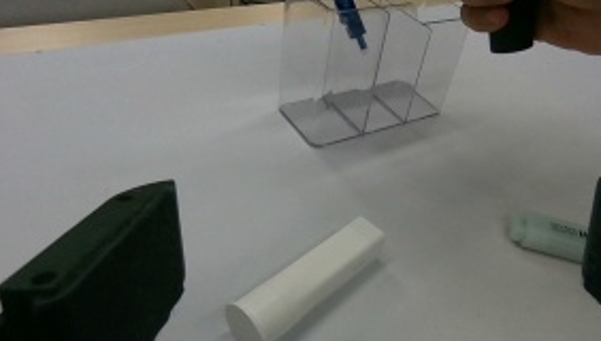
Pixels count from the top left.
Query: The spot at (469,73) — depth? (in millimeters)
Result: roughly 447 millimeters
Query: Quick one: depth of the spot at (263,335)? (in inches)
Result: roughly 7.8 inches
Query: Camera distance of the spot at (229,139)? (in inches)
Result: roughly 13.0 inches
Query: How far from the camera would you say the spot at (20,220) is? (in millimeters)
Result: roughly 259 millimeters
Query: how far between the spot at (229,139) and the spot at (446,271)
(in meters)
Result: roughly 0.170 meters
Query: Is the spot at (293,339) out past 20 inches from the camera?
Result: no
